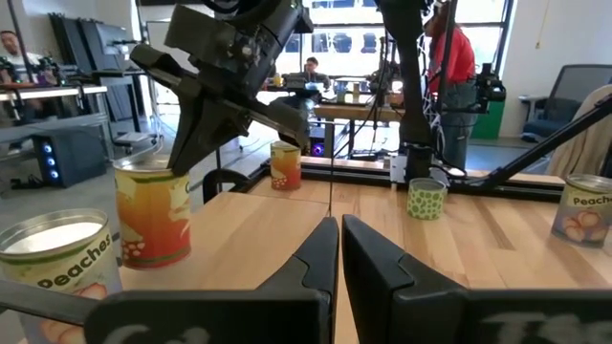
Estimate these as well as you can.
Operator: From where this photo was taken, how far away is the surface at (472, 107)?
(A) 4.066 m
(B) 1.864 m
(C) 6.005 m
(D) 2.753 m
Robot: B
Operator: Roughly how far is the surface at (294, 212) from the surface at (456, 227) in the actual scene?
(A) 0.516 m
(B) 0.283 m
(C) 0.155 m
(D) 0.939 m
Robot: B
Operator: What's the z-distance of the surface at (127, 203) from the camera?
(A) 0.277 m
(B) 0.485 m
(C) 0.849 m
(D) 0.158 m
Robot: A
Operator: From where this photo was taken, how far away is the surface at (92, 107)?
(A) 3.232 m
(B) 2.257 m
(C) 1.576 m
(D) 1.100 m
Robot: A
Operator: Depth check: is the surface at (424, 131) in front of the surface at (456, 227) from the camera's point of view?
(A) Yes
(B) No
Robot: B
